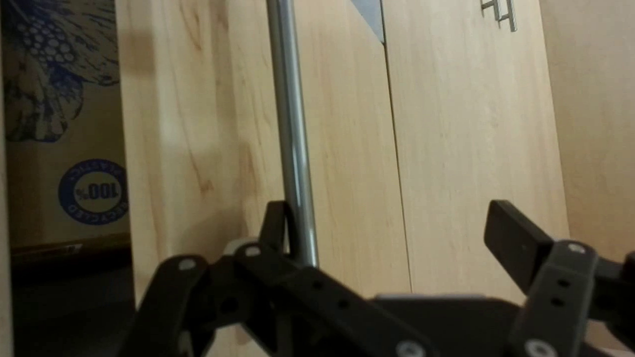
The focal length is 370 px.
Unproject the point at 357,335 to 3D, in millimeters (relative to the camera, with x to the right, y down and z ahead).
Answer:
(8, 31, 73)

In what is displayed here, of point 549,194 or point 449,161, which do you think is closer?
point 449,161

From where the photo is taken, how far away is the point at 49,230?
0.736ft

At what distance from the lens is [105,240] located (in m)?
0.262

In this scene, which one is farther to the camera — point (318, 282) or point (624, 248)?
point (624, 248)

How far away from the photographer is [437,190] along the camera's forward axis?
0.516 meters

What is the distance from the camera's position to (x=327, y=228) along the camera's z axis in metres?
0.365

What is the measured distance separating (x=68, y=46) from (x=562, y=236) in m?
1.023

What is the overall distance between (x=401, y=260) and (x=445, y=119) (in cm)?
23.9

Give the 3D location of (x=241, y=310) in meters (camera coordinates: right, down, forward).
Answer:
(-0.024, 0.042, 0.116)

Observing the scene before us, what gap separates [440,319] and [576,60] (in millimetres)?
1079

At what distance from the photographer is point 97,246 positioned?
28.3 cm

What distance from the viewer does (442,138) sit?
541 mm

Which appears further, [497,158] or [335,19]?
[497,158]

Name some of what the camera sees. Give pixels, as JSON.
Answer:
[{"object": "silver bar handle", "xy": [293, 123]}]

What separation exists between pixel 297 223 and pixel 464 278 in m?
0.475

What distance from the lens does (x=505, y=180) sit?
0.686 meters

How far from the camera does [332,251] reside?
1.207ft
